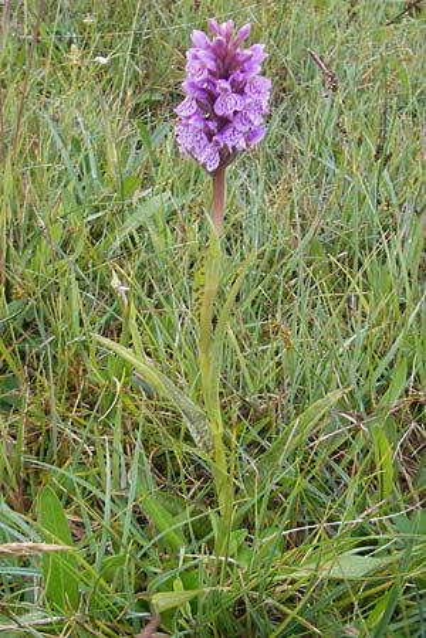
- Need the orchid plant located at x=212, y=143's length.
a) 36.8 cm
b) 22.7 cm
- b)
